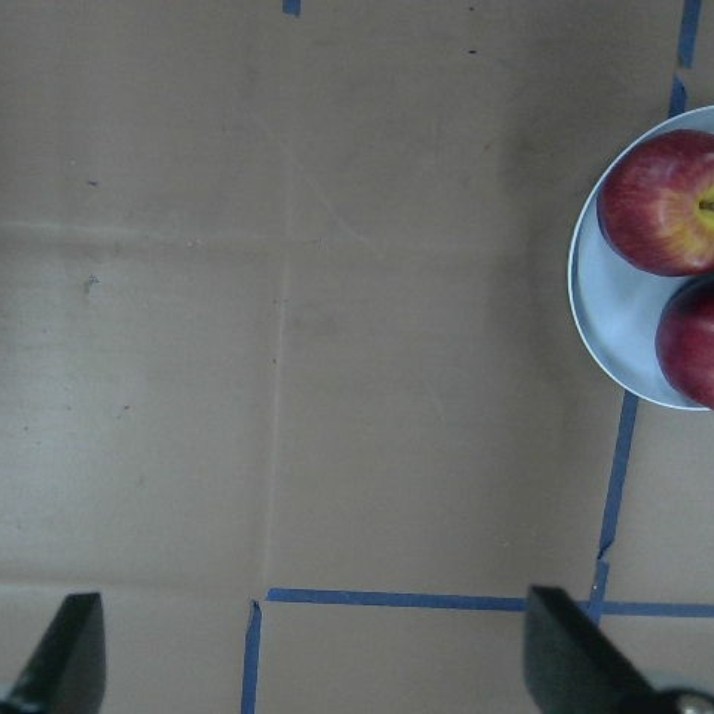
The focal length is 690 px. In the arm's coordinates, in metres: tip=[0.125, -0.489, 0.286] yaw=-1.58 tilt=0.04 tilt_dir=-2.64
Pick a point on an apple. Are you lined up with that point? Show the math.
Apple: pixel (664, 204)
Spot straight below the gripper: (273, 389)
Error right in the picture ≈ 0.202 m
Error up in the picture ≈ 0.107 m
Picture right, in the arm's axes = (cos(yaw), sin(yaw)) = (cos(-1.58), sin(-1.58)) = (-0.009, -1.000)
Picture up, in the arm's axes = (-sin(yaw), cos(yaw)) = (1.000, -0.009)
Move = error right · picture right + error up · picture up = 0.202 · (-0.009, -1.000) + 0.107 · (1.000, -0.009) = (0.105, -0.203) m
New position = tip + move = (0.125, -0.489) + (0.105, -0.203) = (0.230, -0.692) m
Distance to move = √(0.105² + (-0.203)²) = 0.229 m
Lined up (within 0.02 m)? 0.229 ≥ 0.02, so no
